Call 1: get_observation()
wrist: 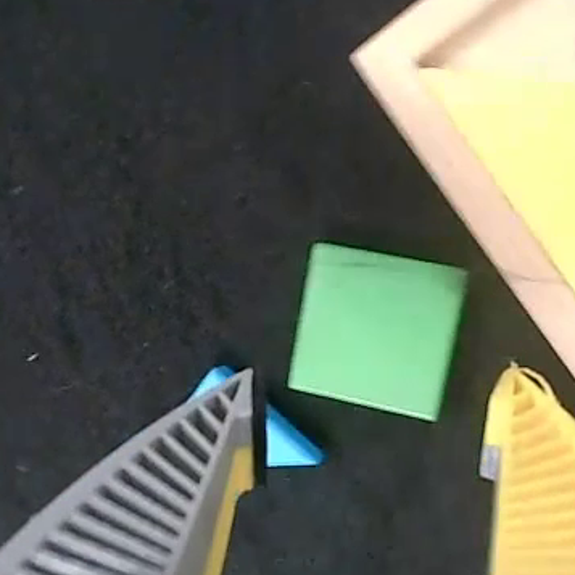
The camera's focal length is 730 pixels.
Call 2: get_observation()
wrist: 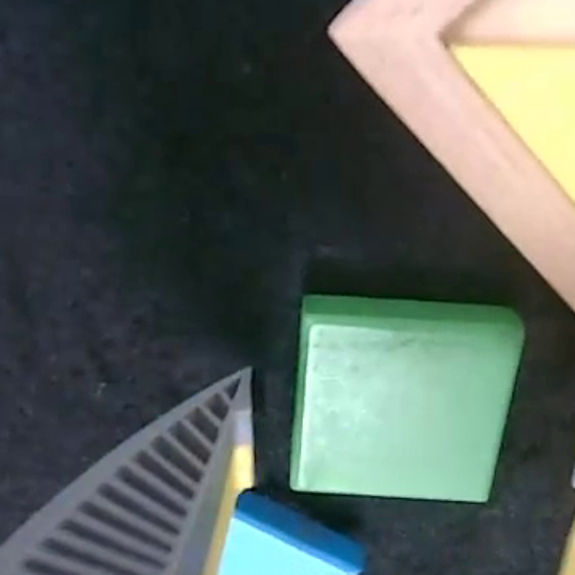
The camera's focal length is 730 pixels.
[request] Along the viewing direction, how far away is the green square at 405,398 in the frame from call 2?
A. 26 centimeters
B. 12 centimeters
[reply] B.
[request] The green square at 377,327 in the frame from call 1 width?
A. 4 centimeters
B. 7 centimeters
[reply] A.
